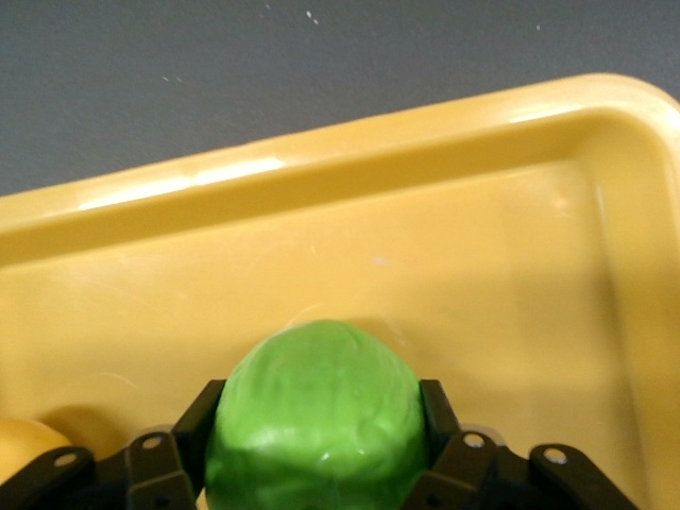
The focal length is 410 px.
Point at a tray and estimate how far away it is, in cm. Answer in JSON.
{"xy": [320, 191], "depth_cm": 17.2}
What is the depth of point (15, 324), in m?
0.205
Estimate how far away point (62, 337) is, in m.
0.202
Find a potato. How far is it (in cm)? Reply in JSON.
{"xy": [28, 446], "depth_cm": 18.6}
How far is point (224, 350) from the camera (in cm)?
18.8
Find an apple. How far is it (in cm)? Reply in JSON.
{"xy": [318, 420], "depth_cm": 11.5}
